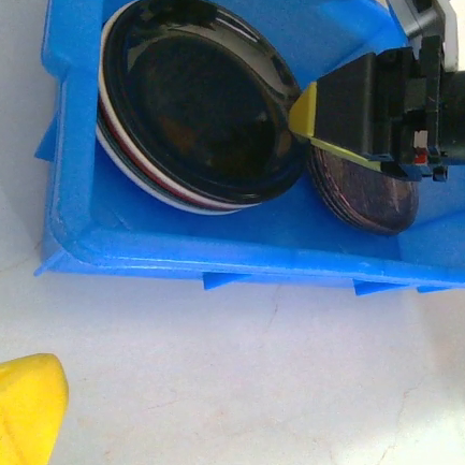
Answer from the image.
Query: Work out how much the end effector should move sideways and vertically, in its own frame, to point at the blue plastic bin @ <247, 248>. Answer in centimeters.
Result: left 1.2 centimeters; down 2.3 centimeters
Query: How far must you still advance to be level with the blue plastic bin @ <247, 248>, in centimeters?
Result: 9.5 centimeters
